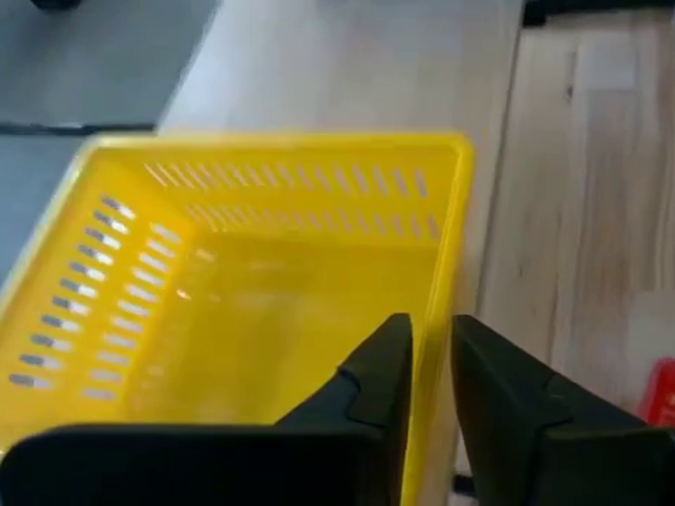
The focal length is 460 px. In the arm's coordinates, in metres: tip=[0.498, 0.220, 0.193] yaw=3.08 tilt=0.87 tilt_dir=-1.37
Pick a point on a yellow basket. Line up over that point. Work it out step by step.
Yellow basket: pixel (232, 288)
Spot straight below the gripper: (439, 336)
Gap right in the image ~ -0.098 m
Gap up in the image ~ 0.044 m
Image right, in the arm's axes = (cos(yaw), sin(yaw)) = (cos(3.08), sin(3.08)) = (-0.998, 0.062)
Image up, in the arm's axes = (-sin(yaw), cos(yaw)) = (-0.062, -0.998)
Move = gap right * image right + gap up * image up = -0.098 * (-0.998, 0.062) + 0.044 * (-0.062, -0.998) = (0.095, -0.050) m
New position = tip + move = (0.498, 0.220) + (0.095, -0.050) = (0.593, 0.170) m
Length of the move = sqrt(0.095**2 + (-0.050)**2) = 0.107 m
Already lined up (within 0.02 m)? 0.107 >= 0.02, so no
